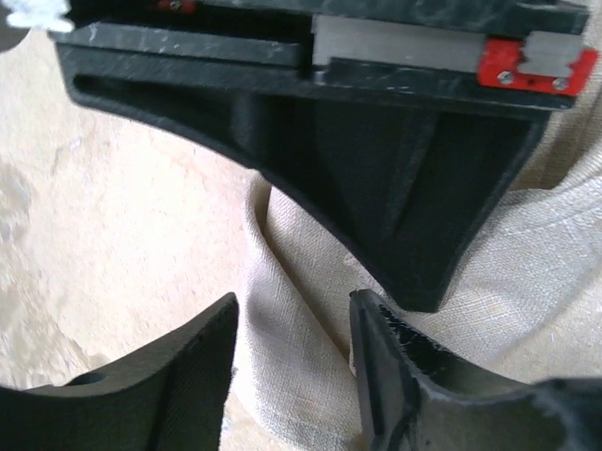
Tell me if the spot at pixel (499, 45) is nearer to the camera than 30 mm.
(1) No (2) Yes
1

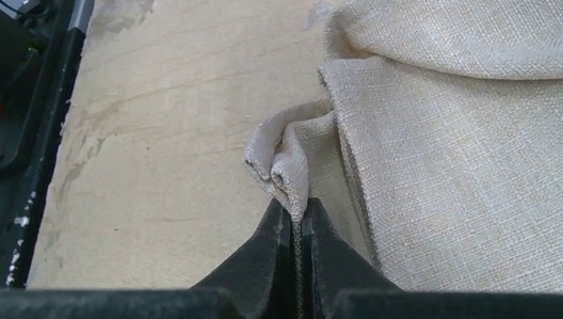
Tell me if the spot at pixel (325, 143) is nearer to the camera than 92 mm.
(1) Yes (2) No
2

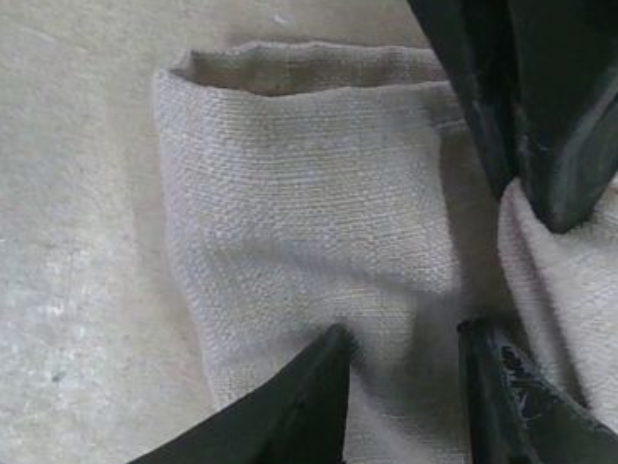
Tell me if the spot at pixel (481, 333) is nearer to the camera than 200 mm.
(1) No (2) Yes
2

